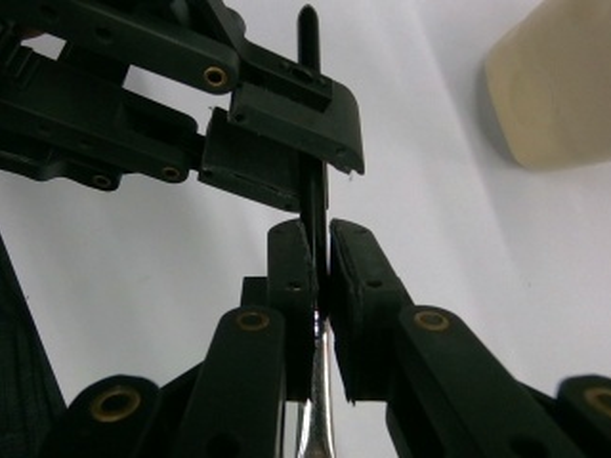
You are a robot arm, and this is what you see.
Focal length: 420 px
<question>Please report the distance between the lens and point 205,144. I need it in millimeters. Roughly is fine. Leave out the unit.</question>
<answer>119</answer>
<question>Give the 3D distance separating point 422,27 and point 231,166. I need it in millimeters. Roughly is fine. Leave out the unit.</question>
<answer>193</answer>
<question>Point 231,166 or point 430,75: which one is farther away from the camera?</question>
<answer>point 430,75</answer>
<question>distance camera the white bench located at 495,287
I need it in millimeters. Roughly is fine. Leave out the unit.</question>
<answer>258</answer>
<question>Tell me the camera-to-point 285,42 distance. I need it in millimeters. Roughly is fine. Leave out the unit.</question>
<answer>246</answer>
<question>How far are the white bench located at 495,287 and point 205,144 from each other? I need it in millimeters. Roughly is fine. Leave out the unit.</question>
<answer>208</answer>
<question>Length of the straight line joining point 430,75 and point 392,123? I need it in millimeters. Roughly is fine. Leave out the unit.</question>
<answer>37</answer>
